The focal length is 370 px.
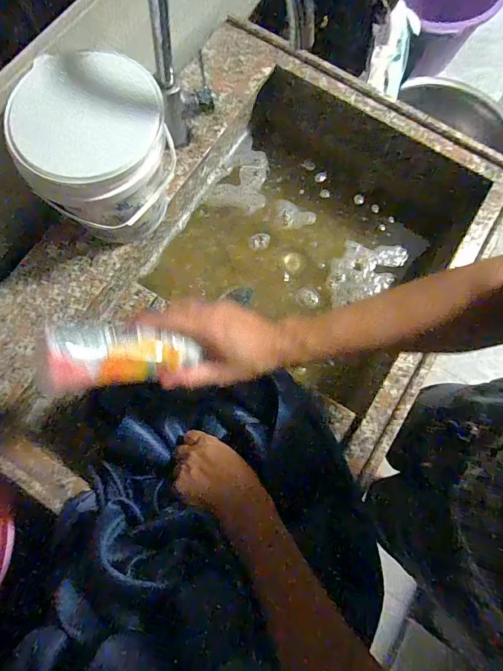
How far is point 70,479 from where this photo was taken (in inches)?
19.70

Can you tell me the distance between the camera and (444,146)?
0.637 m

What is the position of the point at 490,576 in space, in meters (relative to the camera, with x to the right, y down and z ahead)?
(0.214, 0.216, 0.371)

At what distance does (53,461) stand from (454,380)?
1.831 feet

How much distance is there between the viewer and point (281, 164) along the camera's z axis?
73.1cm

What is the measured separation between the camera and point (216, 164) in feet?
2.335

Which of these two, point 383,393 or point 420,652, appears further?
point 383,393

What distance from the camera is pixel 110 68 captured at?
0.395 m

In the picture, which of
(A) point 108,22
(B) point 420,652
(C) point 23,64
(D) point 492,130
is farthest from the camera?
(D) point 492,130

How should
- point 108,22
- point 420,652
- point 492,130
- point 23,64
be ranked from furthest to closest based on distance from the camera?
point 492,130
point 108,22
point 23,64
point 420,652

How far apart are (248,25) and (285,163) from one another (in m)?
0.248

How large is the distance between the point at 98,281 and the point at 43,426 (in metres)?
0.221

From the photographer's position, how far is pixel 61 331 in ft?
1.721

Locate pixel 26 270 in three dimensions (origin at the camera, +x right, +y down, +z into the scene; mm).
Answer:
(-352, -104, 541)

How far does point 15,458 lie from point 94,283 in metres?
0.265

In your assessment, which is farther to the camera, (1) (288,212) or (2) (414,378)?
(1) (288,212)

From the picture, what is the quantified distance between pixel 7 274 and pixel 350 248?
59.8cm

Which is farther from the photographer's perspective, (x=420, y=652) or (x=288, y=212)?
(x=288, y=212)

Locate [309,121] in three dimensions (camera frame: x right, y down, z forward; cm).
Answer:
(10.5, -41.1, 68.7)

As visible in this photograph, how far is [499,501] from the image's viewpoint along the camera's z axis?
0.401 m

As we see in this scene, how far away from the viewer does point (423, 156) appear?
2.161ft

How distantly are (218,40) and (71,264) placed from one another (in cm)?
48.9

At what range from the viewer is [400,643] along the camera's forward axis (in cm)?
35.4
